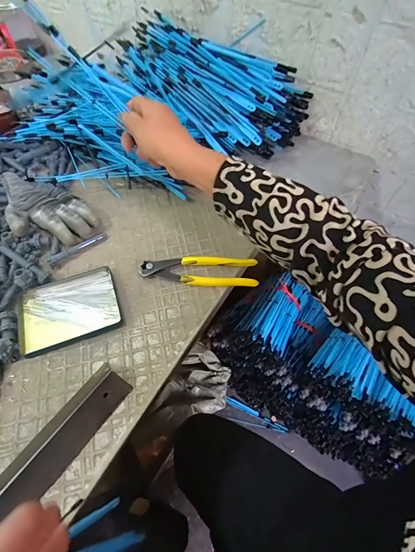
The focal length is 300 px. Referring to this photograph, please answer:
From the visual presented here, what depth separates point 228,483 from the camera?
0.500 metres

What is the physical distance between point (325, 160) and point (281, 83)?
6.13 inches

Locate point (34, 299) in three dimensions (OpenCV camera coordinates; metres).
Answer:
(-0.242, 0.033, 0.416)

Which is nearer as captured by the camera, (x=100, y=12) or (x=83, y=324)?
(x=83, y=324)

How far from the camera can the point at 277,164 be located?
581 millimetres

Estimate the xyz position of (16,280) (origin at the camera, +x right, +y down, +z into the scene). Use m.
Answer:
(-0.258, 0.006, 0.404)

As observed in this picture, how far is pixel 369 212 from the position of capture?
64.6cm

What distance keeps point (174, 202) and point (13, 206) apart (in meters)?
0.256

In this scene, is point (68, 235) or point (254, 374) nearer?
point (68, 235)

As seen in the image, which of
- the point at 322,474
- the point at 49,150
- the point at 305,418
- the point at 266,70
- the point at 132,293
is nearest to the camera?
the point at 132,293

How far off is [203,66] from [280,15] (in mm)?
142

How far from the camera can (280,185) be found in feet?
1.029

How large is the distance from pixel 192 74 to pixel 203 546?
1170 mm

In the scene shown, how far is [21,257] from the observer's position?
42.3 centimetres

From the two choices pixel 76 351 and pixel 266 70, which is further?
pixel 266 70

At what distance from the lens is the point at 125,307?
40.9 cm

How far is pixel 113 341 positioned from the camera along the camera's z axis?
1.266ft

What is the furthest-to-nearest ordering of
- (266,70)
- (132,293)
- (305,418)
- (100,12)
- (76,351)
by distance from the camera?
(305,418), (100,12), (266,70), (132,293), (76,351)

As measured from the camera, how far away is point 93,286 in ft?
1.397

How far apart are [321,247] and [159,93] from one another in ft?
1.301

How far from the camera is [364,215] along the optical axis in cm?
65.7

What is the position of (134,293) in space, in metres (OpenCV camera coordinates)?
(-0.103, 0.025, 0.423)

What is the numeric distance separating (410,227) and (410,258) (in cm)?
45.3
